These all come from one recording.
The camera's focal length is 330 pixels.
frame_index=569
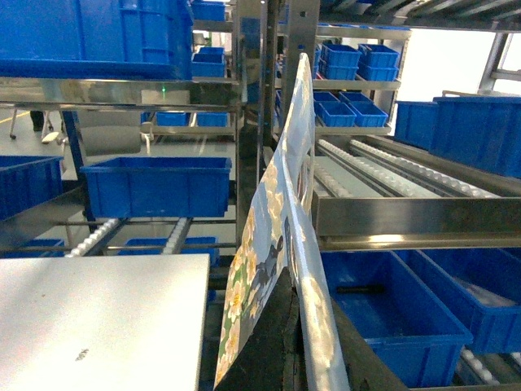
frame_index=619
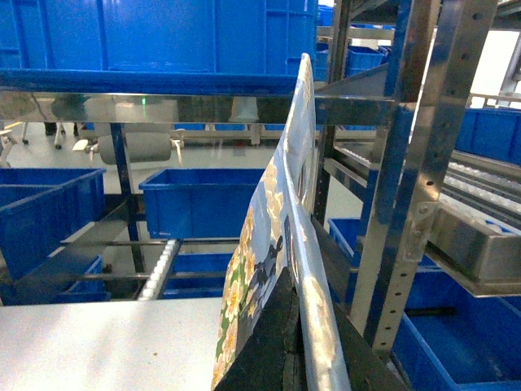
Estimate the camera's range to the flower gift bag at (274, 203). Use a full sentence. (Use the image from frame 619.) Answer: The flower gift bag at (274, 203) has a depth from the camera of 13.2 cm.
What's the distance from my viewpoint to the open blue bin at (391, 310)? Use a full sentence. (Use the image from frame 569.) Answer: Relative to the camera, the open blue bin at (391, 310) sits at a depth of 114.6 cm.
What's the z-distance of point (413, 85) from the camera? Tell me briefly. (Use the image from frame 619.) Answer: In camera coordinates, point (413, 85) has a depth of 45.8 cm.
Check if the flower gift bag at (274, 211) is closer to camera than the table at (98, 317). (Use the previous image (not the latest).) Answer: yes
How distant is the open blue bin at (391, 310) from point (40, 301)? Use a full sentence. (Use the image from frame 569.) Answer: The straight-line distance between point (40, 301) and the open blue bin at (391, 310) is 103.6 cm.
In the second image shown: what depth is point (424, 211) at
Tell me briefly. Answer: The z-distance from the camera to point (424, 211) is 57.7 cm.
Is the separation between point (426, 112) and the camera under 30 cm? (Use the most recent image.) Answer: no
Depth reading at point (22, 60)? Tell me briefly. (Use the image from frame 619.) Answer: Point (22, 60) appears at a camera distance of 38.9 cm.
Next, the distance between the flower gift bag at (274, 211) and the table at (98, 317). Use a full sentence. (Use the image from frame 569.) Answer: The vector from the flower gift bag at (274, 211) to the table at (98, 317) has a length of 51.0 cm.
